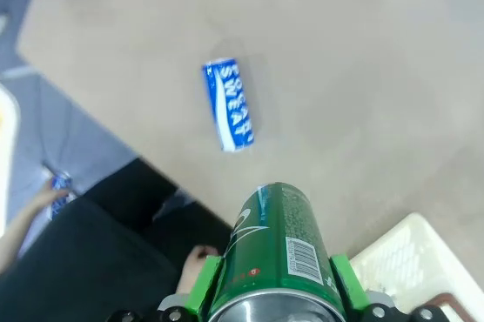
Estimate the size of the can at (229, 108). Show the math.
Physical size ≈ 13.0 cm
Edge pixels: (218, 59), (239, 149)
Apparent size = √((239 - 218)² + (149 - 59)²) = 92 px
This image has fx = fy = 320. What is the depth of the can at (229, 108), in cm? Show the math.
Depth = focal length · physical size / apparent size = 320 · 13.0 / 92 = 45.2 cm
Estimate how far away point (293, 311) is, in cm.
9.7
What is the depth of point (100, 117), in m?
0.532
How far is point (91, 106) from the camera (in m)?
0.525
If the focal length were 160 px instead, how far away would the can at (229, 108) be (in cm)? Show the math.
Depth = focal length · physical size / apparent size = 160 · 13.0 / 92 = 22.6 cm
